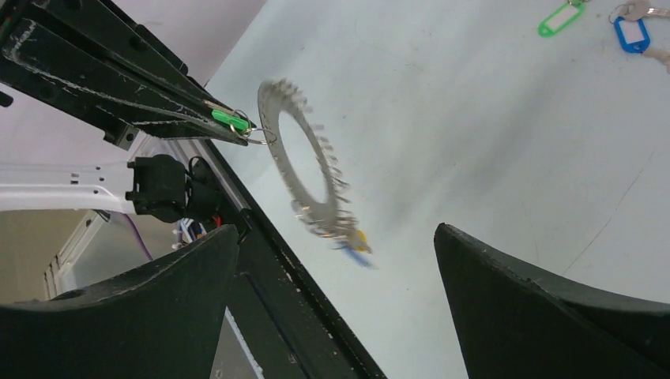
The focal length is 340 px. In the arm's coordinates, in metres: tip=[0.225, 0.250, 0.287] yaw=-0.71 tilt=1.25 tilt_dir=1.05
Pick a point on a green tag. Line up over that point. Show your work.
Green tag: pixel (240, 124)
Going straight down, the gripper lands at: (463, 273)
Offset right in the picture: about -0.072 m
Offset up in the picture: about 0.075 m
Picture right, in the arm's axes = (cos(yaw), sin(yaw)) = (cos(-0.71), sin(-0.71)) = (0.758, -0.652)
Picture up, in the arm's axes = (-sin(yaw), cos(yaw)) = (0.652, 0.758)
Move = offset right * picture right + offset up * picture up = -0.072 * (0.758, -0.652) + 0.075 * (0.652, 0.758) = (-0.006, 0.104) m
Goal = tip + move = (0.225, 0.250) + (-0.006, 0.104) = (0.219, 0.354) m
Length of the move = sqrt((-0.006)^2 + 0.104^2) = 0.104 m
Already lined up (within 0.02 m)? 0.104 >= 0.02, so no
